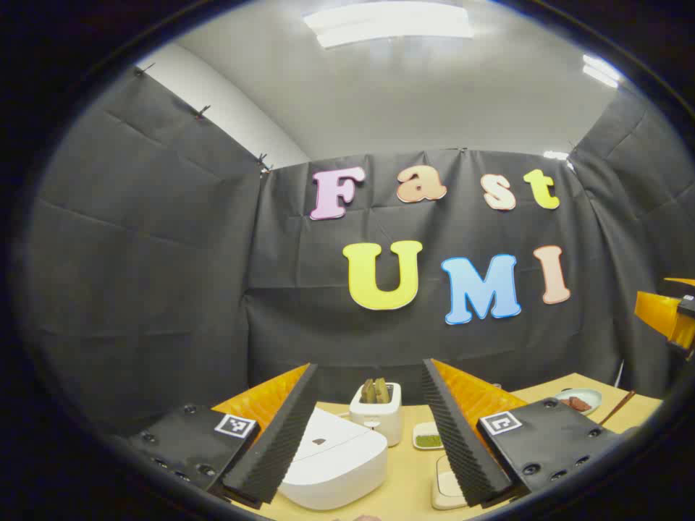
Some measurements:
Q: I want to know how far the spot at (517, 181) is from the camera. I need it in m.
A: 0.941
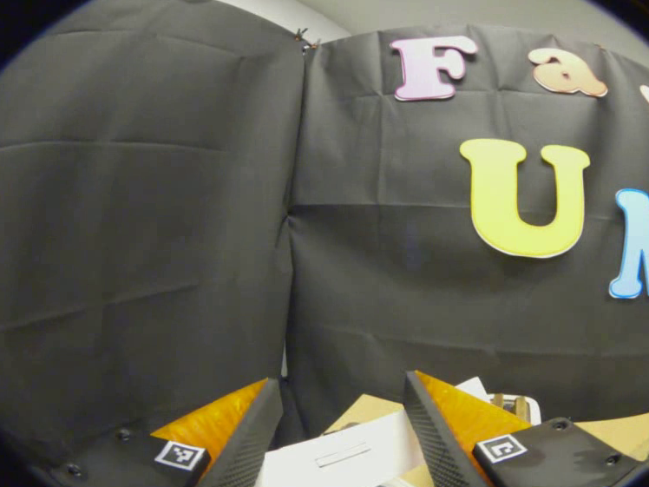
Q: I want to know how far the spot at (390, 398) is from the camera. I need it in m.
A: 0.739
